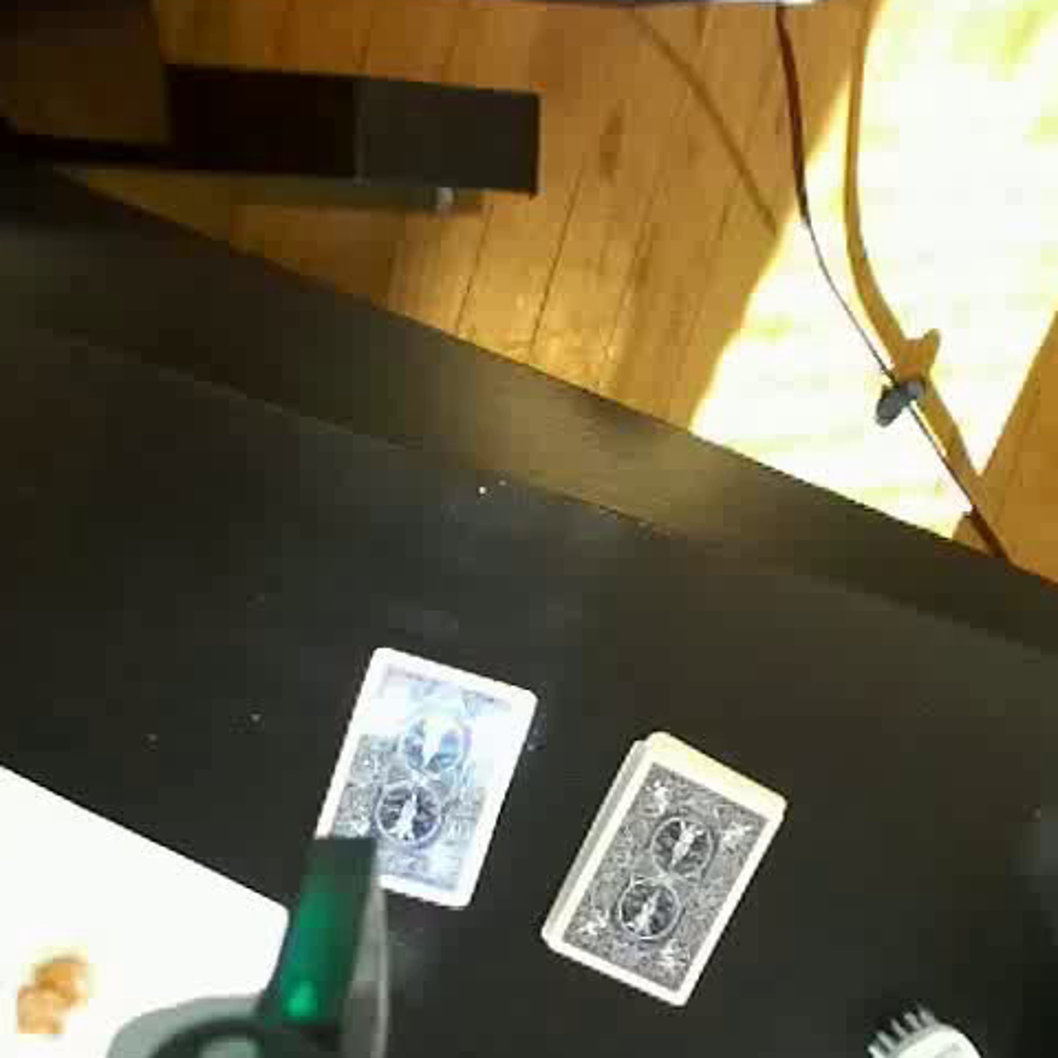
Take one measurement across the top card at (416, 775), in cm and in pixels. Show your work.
Actual size ~ 6.6 cm
Endpoints: (340, 750), (501, 804)
Size in the image = sqrt((501 - 340)**2 + (804 - 750)**2) = 170 px
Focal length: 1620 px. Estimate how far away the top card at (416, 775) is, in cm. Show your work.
Depth = focal length * actual size / size in the image = 1620 * 6.6 / 170 = 62.9 cm
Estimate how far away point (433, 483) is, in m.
0.60
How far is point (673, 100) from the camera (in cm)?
139.5
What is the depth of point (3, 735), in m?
0.59
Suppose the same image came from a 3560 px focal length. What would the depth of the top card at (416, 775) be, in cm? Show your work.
Depth = focal length * actual size / size in the image = 3560 * 6.6 / 170 = 138.2 cm
